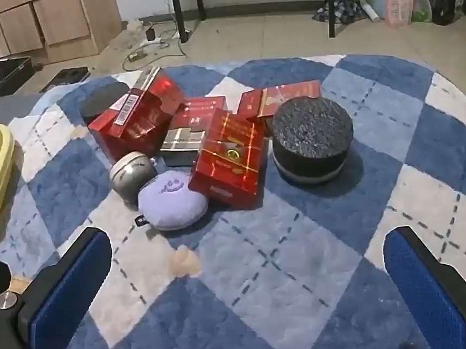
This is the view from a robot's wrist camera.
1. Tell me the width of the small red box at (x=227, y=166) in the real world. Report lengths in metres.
Approx. 0.059 m.
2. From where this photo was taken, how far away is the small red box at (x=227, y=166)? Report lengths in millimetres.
Approx. 302 mm.
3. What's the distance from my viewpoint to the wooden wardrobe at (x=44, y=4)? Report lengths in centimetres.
Approx. 165.8 cm.
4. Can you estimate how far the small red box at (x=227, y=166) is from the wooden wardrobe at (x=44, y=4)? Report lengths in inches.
Approx. 79.4 in.
